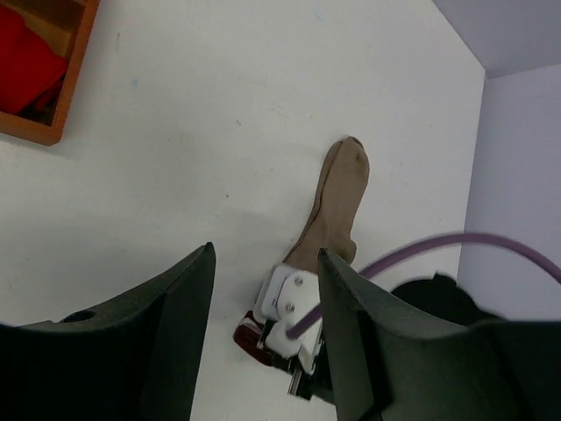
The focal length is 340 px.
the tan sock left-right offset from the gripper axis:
Right by 3.5 inches
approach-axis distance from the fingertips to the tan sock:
9.7 inches
